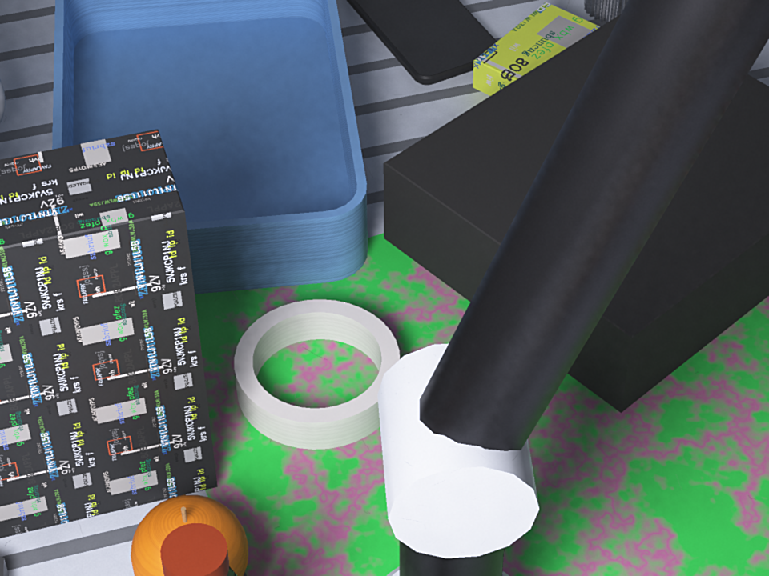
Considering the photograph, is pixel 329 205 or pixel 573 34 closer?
pixel 329 205

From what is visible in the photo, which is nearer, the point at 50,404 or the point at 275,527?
the point at 50,404

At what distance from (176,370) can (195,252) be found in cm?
17.2

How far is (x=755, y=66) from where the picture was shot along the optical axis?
124.9 cm

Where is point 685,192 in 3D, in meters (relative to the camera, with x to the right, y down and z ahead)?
(0.183, -0.058, 1.056)

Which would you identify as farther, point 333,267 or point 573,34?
point 573,34

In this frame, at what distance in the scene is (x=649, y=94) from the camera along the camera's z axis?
2.013 feet

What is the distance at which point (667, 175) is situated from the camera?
2.096ft

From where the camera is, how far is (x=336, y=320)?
1.049 m

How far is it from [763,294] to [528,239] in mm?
440

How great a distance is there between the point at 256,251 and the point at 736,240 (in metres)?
0.290

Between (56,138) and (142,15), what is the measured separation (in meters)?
0.193

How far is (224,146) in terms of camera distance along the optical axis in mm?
1184

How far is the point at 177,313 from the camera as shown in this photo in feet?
2.876

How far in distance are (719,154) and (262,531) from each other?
0.372 metres

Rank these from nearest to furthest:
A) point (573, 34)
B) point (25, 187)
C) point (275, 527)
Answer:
point (25, 187), point (275, 527), point (573, 34)

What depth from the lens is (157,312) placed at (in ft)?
2.861

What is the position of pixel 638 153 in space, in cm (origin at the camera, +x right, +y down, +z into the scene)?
(9.2, -4.9, 63.0)

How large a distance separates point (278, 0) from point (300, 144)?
145 mm

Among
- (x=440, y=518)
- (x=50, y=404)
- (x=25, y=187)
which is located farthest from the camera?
(x=50, y=404)

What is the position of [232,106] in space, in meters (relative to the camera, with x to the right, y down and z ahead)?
(-0.106, -0.127, 1.215)

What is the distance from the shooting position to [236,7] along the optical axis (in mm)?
1274

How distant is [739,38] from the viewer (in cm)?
59.4
